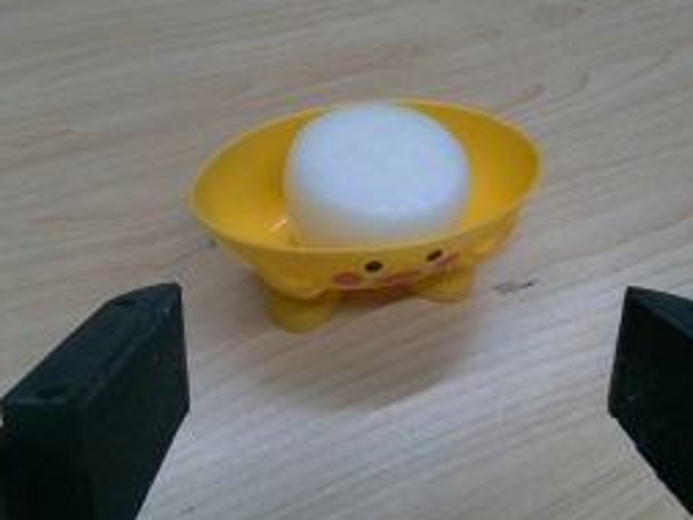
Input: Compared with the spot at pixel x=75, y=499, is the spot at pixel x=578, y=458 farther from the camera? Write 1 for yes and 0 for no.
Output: 1
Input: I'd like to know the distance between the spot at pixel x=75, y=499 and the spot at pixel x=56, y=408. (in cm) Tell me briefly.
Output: About 1.1 cm apart.
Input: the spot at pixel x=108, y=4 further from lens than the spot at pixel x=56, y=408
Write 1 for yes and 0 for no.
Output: 1
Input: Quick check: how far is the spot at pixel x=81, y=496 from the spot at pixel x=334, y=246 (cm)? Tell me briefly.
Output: I'd say 13.9 cm.
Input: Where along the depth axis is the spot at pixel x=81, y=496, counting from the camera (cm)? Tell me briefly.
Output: 6.6 cm, roughly.
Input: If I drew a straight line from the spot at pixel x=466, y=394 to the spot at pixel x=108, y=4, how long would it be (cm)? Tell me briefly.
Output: It comes to 33.0 cm.
